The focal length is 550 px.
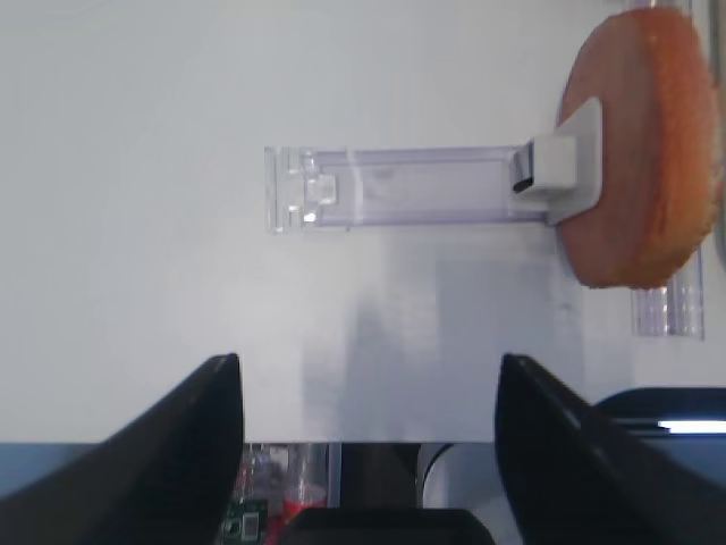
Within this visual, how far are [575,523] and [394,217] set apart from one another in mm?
181

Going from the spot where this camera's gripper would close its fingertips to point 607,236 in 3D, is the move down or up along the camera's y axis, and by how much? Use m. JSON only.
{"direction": "up", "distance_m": 0.032}

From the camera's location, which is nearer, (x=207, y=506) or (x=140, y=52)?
(x=207, y=506)

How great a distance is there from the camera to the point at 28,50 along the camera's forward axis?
0.259 m

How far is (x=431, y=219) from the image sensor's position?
252 mm

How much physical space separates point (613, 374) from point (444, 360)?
0.075 m

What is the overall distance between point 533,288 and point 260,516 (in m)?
0.161

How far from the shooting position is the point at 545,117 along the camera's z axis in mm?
253

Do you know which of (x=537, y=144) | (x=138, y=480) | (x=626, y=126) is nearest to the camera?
(x=138, y=480)

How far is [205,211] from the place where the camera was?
10.02 inches

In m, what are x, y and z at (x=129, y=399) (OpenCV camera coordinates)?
(-0.105, 0.068, 0.252)

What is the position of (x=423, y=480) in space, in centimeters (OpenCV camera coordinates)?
(2.6, 10.4, 25.0)

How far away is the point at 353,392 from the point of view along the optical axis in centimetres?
24.9

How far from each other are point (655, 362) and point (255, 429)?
17.9 cm

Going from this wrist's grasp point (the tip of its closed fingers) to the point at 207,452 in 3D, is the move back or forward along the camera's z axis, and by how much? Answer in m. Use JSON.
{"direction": "back", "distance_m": 0.024}

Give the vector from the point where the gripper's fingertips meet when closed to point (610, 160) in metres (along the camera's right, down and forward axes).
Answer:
(0.081, -0.057, 0.066)

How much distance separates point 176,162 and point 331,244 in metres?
0.081

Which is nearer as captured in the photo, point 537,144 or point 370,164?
point 537,144

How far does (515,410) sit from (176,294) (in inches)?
7.37

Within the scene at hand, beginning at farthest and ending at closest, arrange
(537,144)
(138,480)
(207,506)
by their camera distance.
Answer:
1. (537,144)
2. (207,506)
3. (138,480)

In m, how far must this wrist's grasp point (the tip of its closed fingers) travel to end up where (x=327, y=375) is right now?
0.133

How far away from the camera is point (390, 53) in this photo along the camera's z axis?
256 mm

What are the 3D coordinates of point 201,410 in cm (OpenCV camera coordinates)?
(-2.7, 2.7, 9.4)

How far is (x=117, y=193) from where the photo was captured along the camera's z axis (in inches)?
10.08

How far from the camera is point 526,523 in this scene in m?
0.101

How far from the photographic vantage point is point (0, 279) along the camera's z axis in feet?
0.839

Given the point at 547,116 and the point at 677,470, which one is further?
the point at 547,116
